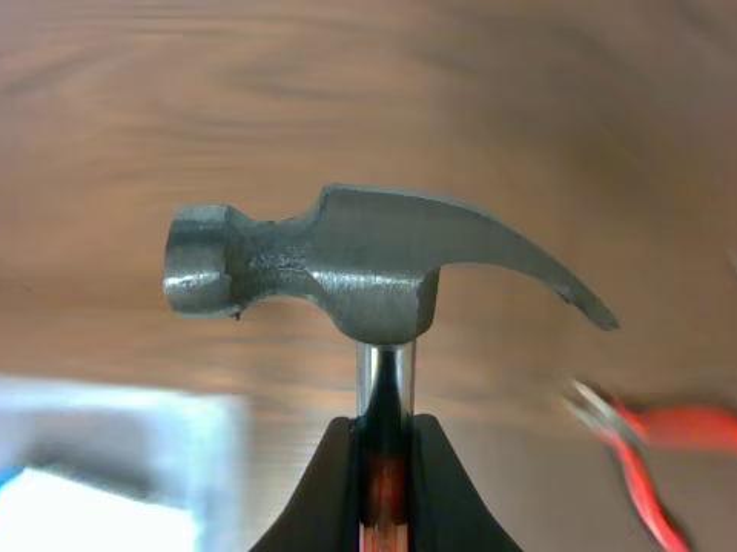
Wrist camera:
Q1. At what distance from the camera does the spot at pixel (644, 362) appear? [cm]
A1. roughly 29.6 cm

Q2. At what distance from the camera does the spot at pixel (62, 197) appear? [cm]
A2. roughly 37.6 cm

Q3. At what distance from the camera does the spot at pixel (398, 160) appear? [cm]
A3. roughly 33.5 cm

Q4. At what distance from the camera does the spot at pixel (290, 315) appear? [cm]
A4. roughly 33.6 cm

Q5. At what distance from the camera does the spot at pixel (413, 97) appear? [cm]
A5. roughly 33.9 cm

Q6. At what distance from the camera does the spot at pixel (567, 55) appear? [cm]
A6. roughly 32.4 cm

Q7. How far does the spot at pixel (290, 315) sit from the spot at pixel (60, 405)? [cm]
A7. roughly 18.2 cm

